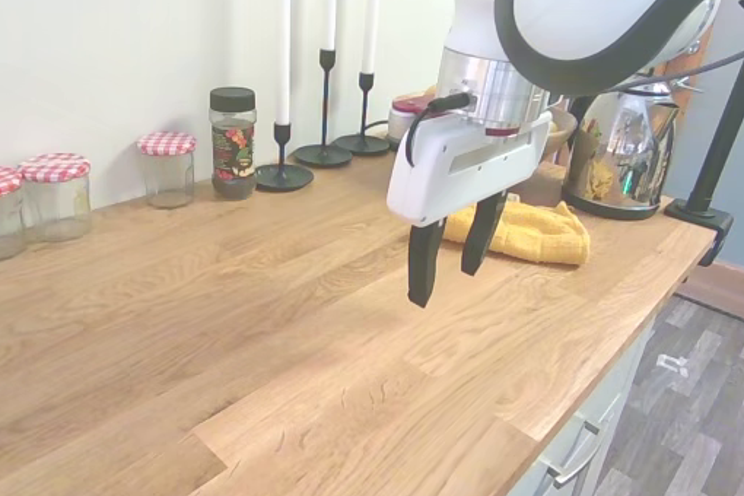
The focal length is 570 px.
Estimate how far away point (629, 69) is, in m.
0.305
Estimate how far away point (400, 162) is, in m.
0.434
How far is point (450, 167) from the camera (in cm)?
44.3
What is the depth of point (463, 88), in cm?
44.1
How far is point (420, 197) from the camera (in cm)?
42.7
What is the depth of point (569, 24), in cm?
30.0
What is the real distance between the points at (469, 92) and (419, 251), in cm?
14.1
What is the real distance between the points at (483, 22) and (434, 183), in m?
0.124
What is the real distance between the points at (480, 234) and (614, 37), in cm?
28.8
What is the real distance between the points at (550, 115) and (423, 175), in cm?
17.6
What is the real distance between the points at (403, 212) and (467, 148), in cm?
7.4
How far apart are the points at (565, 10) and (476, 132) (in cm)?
15.3
